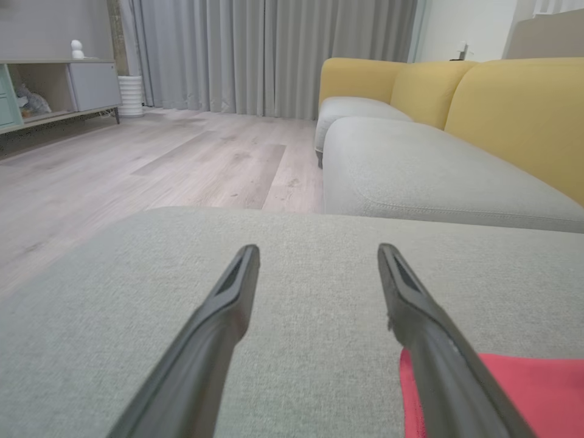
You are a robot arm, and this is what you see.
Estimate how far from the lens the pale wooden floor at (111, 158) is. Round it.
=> Roughly 1.8 meters.
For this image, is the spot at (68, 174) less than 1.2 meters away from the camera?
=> No.
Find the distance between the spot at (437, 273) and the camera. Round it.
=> Roughly 0.3 meters.
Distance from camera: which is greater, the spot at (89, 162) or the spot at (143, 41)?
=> The spot at (143, 41).
